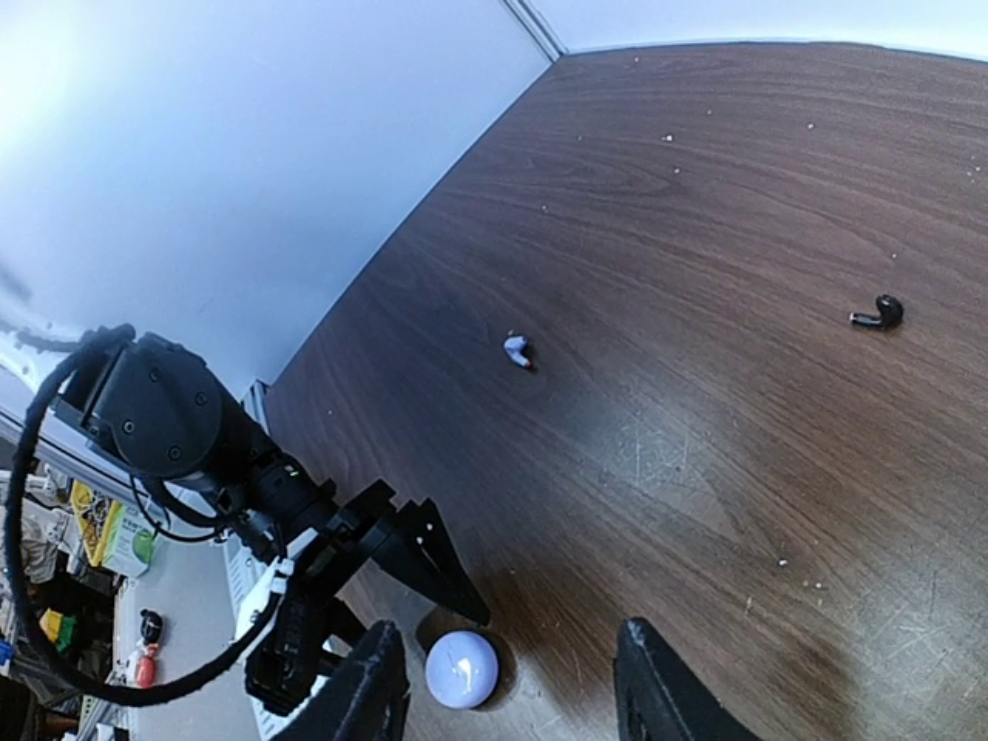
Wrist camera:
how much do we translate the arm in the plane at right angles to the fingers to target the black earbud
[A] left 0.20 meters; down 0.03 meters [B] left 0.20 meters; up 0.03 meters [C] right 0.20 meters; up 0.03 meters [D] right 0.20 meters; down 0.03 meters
C
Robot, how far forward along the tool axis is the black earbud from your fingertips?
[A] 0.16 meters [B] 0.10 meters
A
